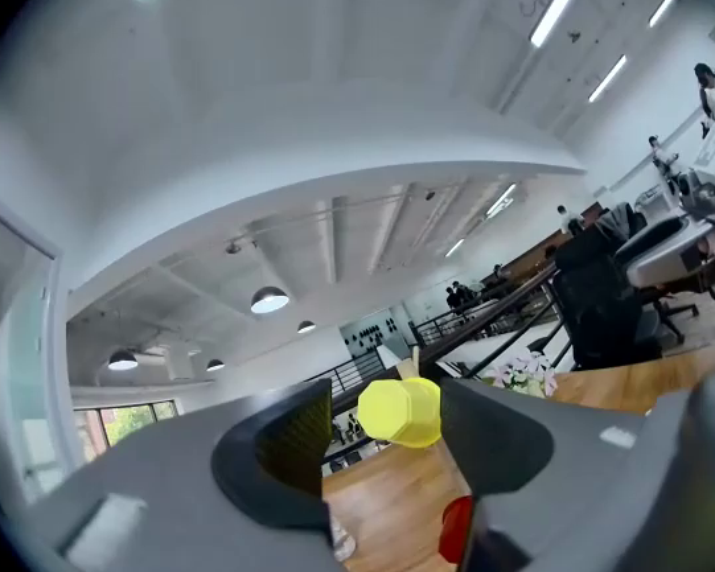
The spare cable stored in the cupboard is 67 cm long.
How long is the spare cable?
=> The spare cable is 67 cm long.
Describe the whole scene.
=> A gripper with dark fingers is around a bright yellow object above a wooden surface, with a red object nearby. Behind it is a large white indoor space with ceiling beams, hanging lamps and dark railings. There are office chairs on the right and a few people in the background.
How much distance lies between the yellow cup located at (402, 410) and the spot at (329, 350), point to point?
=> 697 cm
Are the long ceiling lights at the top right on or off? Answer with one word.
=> On
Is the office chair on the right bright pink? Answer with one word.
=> No
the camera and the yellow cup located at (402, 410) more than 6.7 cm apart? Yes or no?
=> yes
